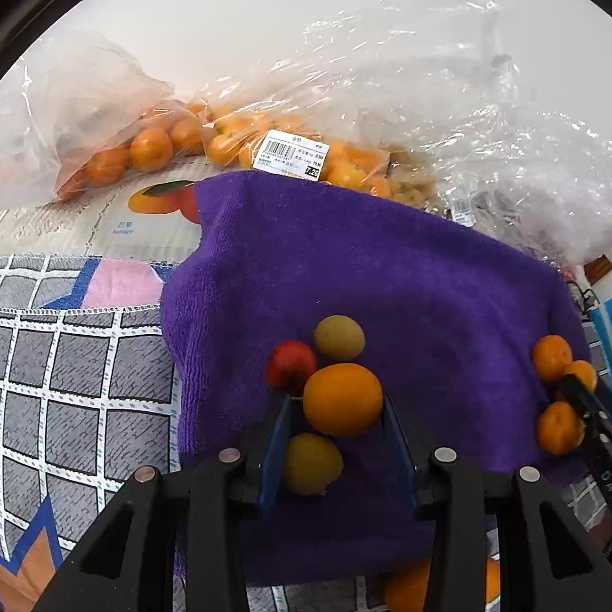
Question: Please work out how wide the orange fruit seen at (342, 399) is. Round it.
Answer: 3 centimeters

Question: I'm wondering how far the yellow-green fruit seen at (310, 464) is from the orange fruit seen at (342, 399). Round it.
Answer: 3 centimeters

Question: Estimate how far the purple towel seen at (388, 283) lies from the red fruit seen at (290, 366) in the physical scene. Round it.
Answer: 10 centimeters

